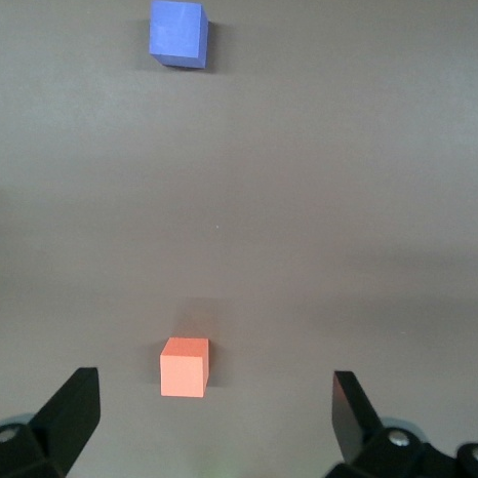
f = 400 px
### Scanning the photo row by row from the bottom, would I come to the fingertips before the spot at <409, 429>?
Nope.

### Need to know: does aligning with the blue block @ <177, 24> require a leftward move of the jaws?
yep

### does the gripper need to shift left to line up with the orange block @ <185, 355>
yep

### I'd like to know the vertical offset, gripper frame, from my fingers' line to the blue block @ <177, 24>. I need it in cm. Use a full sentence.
In tool coordinates, the vertical delta from the gripper's pointing axis to the blue block @ <177, 24> is 27 cm up.

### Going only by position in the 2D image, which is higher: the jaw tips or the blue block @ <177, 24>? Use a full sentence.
The blue block @ <177, 24> is higher in the 2D image.

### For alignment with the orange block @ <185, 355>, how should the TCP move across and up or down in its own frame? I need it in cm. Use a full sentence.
The in-plane displacement from the gripper axis to the orange block @ <185, 355> amounts to 7 cm left and 16 cm down.

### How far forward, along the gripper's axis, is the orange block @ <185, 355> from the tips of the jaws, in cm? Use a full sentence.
Measured along the approach axis, the fingertips are short of the orange block @ <185, 355> by 38 cm.

